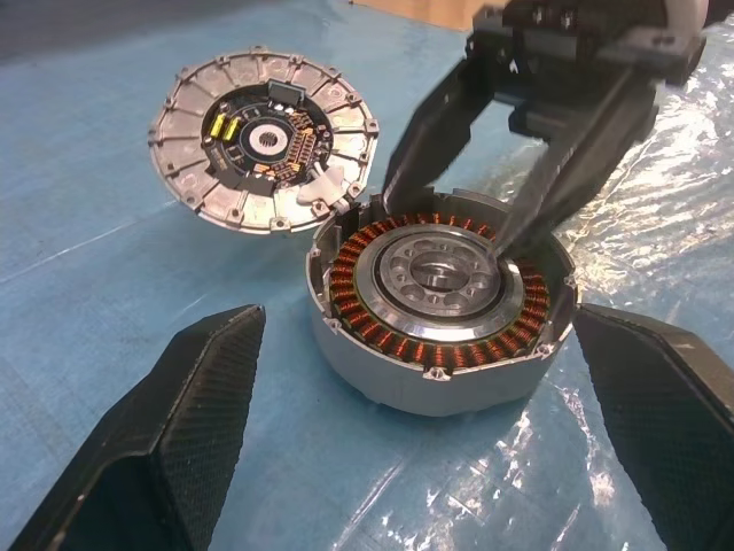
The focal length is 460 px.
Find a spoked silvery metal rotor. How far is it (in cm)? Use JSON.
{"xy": [264, 138], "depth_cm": 18.6}
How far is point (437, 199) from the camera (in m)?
0.184
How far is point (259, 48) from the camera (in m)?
0.197
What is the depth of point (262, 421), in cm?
15.5
